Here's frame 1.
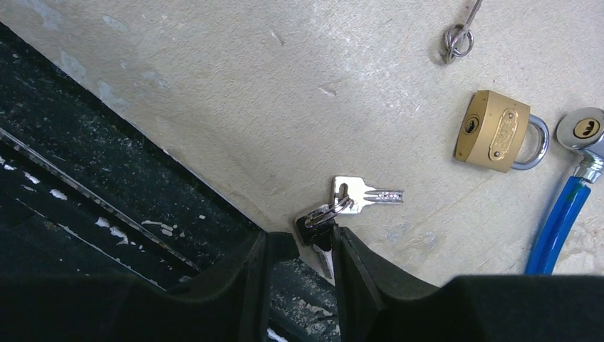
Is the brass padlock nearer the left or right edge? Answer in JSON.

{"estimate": "right"}

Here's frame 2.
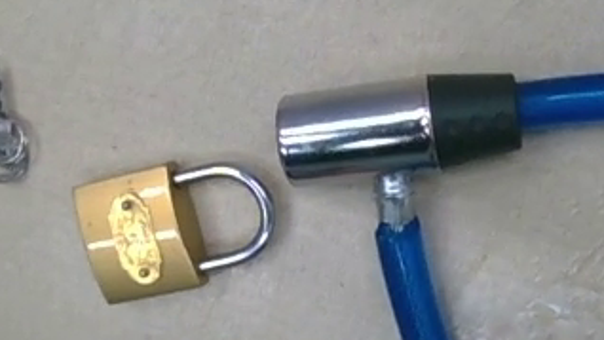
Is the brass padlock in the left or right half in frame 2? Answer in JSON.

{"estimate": "left"}

